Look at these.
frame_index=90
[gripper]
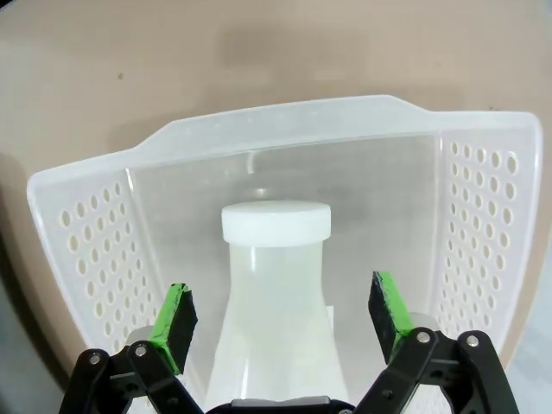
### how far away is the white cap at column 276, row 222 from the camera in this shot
Roughly 12.7 cm from the viewpoint.

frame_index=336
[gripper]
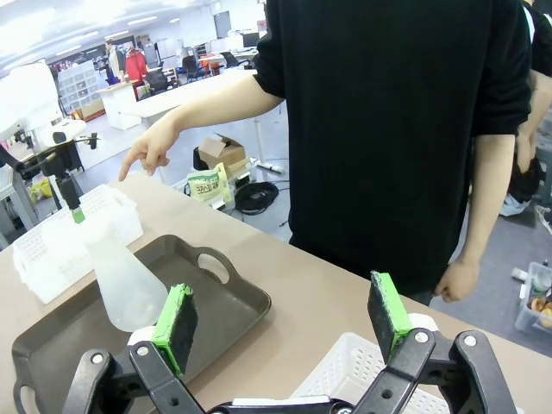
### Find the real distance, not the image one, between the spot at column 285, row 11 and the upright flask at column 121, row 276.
Close to 43.8 cm.

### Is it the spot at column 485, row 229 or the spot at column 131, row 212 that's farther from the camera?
The farther one is the spot at column 131, row 212.

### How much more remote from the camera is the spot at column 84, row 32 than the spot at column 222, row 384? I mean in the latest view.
That's about 409.0 cm.

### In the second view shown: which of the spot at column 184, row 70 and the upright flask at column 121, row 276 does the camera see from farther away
Looks like the spot at column 184, row 70.

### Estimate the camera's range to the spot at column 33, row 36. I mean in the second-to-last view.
Its depth is about 14.6 cm.

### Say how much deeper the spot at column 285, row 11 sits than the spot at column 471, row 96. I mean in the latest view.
Around 8.4 cm deeper.

